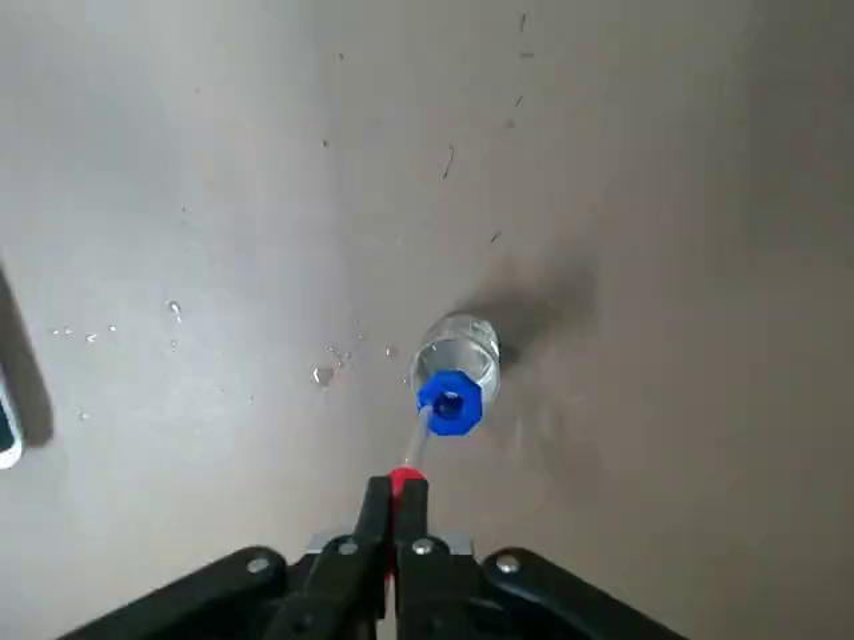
the blue cap aperture needed: 3 centimetres
